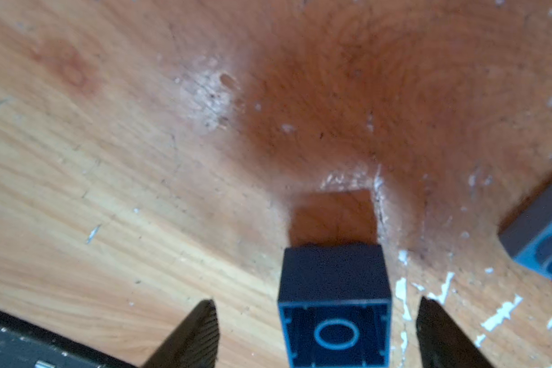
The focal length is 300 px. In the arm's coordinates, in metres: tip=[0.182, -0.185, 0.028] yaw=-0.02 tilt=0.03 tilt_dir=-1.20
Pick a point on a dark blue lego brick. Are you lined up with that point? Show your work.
Dark blue lego brick: pixel (333, 288)
Where the gripper would land: (313, 313)
Gap right in the picture ≈ 0.006 m
Gap up in the picture ≈ 0.015 m
Picture right, in the arm's axes = (cos(yaw), sin(yaw)) = (cos(-0.02), sin(-0.02)) = (1.000, -0.020)
Picture up, in the arm's axes = (-sin(yaw), cos(yaw)) = (0.020, 1.000)
Move = gap right × picture right + gap up × picture up = 0.006 × (1.000, -0.020) + 0.015 × (0.020, 1.000) = (0.006, 0.015) m
New position = tip + move = (0.182, -0.185) + (0.006, 0.015) = (0.188, -0.170) m
Distance to move = √(0.006² + 0.015²) = 0.016 m
Lined up (within 0.02 m)? 0.016 < 0.02, so yes
